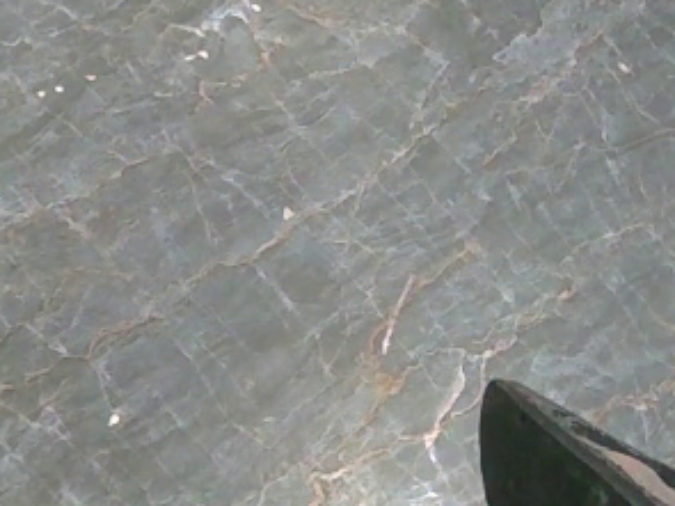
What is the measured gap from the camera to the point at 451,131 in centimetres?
42.8

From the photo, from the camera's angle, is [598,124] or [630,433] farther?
[598,124]

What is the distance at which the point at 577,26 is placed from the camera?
1.498ft

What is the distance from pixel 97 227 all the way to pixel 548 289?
0.186 metres

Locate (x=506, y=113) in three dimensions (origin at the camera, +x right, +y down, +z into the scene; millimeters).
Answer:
(70, -59, 437)

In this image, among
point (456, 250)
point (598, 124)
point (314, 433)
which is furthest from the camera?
point (598, 124)

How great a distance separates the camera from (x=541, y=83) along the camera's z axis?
444 mm

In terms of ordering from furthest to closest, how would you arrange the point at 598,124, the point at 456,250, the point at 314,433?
the point at 598,124 > the point at 456,250 > the point at 314,433

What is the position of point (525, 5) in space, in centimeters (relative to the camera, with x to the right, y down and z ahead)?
(8.0, -10.8, 45.2)

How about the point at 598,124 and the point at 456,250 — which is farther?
the point at 598,124

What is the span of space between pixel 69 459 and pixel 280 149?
0.149 metres

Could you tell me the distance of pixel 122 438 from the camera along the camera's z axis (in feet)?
1.187

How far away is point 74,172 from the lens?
0.380 m

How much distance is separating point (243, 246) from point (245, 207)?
16 mm

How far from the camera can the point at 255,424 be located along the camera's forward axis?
377 millimetres

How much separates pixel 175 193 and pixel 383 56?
10.9cm

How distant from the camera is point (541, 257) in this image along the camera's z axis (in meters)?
0.425

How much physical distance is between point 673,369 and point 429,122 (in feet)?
0.473

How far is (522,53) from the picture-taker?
44.6 cm

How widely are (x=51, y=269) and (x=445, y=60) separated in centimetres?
18.9

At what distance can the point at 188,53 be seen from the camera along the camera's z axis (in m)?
0.404

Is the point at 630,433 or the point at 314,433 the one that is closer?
the point at 314,433

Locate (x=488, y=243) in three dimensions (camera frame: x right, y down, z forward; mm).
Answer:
(60, -3, 420)
